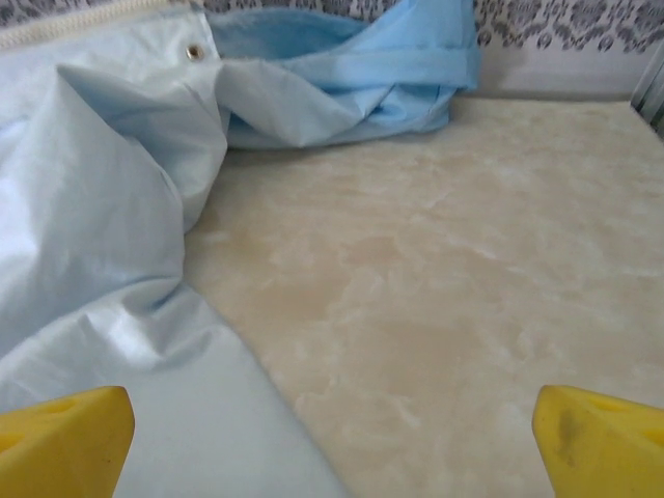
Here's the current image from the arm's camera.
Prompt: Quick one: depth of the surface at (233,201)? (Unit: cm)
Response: It's roughly 29 centimeters from the lens.

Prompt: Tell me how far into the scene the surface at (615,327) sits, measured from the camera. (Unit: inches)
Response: Somewhere near 9 inches.

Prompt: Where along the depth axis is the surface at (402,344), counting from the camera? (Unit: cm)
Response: About 21 centimeters.

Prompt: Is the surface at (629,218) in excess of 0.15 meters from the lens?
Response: yes

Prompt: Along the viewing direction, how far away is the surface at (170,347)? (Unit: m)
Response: The surface at (170,347) sits about 0.19 meters away.

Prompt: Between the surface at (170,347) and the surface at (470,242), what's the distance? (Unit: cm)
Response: Close to 19 centimeters.

